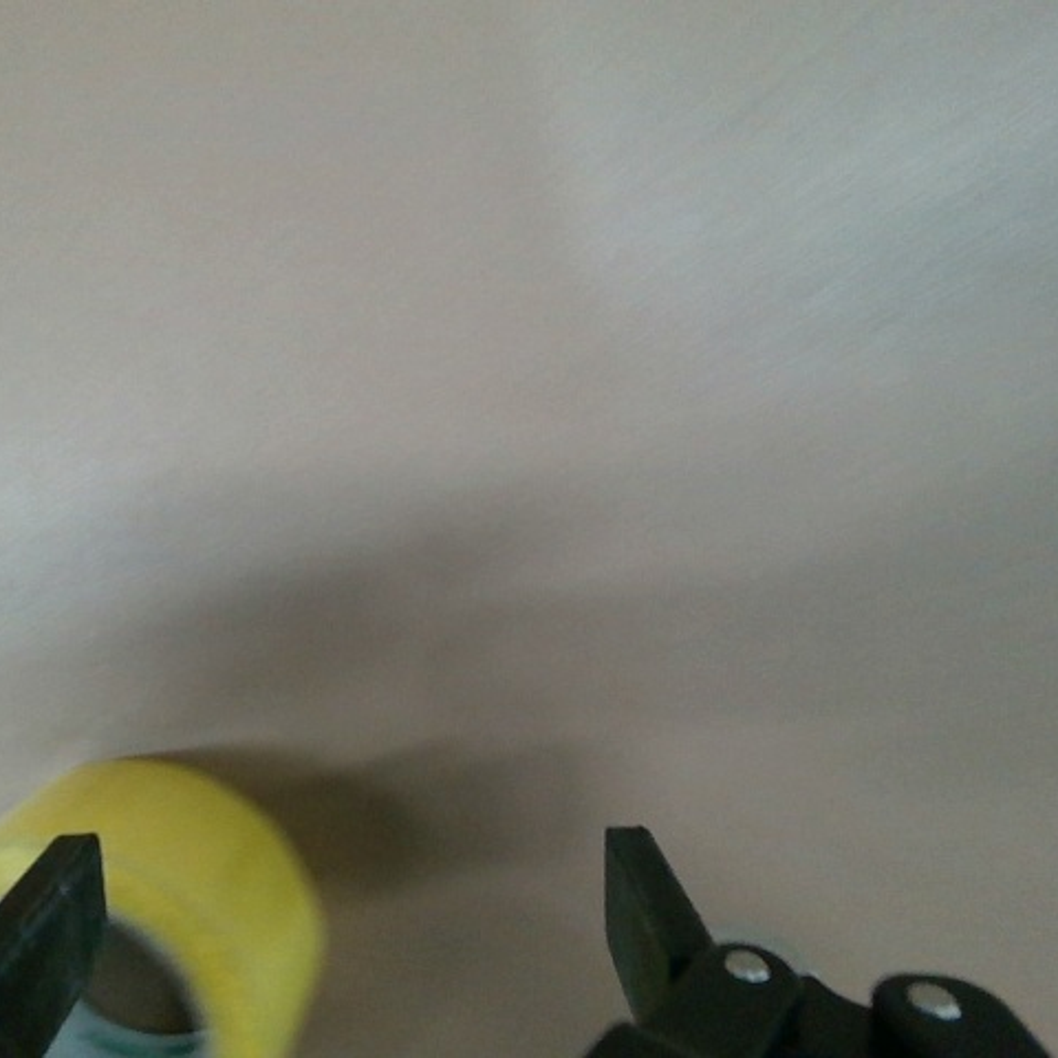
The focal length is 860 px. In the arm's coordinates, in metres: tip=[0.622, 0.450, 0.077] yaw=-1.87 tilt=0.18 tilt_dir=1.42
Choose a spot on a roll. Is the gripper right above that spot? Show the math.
Roll: at (135, 893)
Where the gripper would land: (422, 708)
Gap right in the picture: about -0.064 m
Gap up in the picture: about -0.033 m
Picture right, in the arm's axes = (cos(yaw), sin(yaw)) = (cos(-1.87), sin(-1.87)) = (-0.295, -0.956)
Picture up, in the arm's axes = (-sin(yaw), cos(yaw)) = (0.956, -0.295)
Move = gap right * picture right + gap up * picture up = -0.064 * (-0.295, -0.956) + (-0.033) * (0.956, -0.295) = (-0.013, 0.071) m
Target = tip + move = (0.622, 0.450) + (-0.013, 0.071) = (0.609, 0.521) m
Length of the move = sqrt((-0.013)^2 + 0.071^2) = 0.072 m
Lined up (within 0.02 m)? 0.072 >= 0.02, so no
